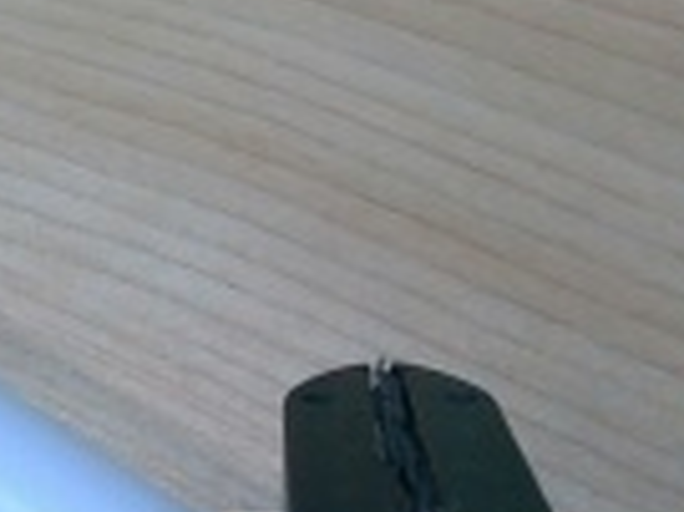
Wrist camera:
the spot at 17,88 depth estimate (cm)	17
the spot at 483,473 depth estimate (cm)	8
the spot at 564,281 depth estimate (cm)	15
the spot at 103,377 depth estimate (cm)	14
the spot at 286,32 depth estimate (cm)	17
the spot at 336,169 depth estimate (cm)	16
